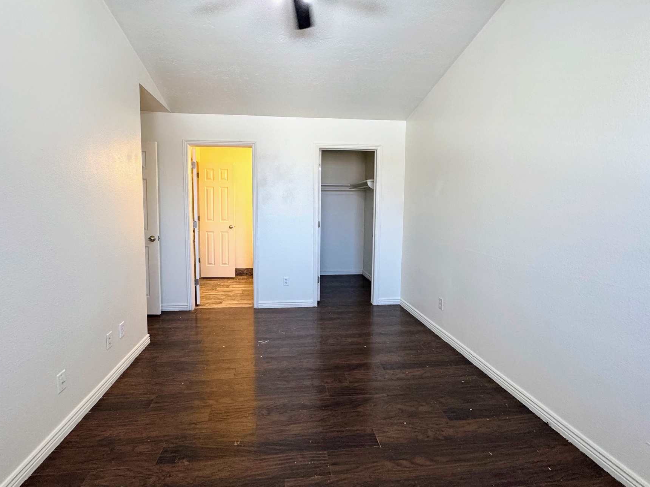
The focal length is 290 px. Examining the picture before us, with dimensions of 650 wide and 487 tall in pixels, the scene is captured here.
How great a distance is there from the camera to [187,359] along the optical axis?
2.44 m

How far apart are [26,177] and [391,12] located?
8.02 feet

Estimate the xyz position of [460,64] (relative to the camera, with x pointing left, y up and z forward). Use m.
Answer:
(-1.15, 1.55, 2.50)

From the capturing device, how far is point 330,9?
1.99 meters

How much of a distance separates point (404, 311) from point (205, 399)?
2485 millimetres

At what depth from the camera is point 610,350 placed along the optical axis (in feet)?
5.12

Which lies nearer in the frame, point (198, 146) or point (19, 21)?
point (19, 21)

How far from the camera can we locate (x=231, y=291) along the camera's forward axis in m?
4.36

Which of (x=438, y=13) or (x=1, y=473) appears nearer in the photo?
(x=1, y=473)

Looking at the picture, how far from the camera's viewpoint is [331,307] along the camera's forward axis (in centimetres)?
375

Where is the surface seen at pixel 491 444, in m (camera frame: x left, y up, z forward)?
(-0.90, -1.10, 1.72)

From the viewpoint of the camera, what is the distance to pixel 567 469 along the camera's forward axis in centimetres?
159

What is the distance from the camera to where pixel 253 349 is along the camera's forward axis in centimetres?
264

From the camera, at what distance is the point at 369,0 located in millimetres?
1932

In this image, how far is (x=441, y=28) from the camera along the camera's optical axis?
2203 mm

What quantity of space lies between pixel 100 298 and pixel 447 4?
3.15 m

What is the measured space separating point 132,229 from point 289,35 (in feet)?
6.61

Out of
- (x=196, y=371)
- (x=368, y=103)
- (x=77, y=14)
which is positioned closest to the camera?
(x=77, y=14)

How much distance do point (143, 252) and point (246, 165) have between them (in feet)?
9.38

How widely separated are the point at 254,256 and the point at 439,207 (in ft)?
6.90

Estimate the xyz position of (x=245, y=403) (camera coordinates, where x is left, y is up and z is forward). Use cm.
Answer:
(53, -105, 193)

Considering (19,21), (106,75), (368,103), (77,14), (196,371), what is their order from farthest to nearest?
(368,103), (196,371), (106,75), (77,14), (19,21)

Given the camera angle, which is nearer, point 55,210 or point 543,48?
point 55,210
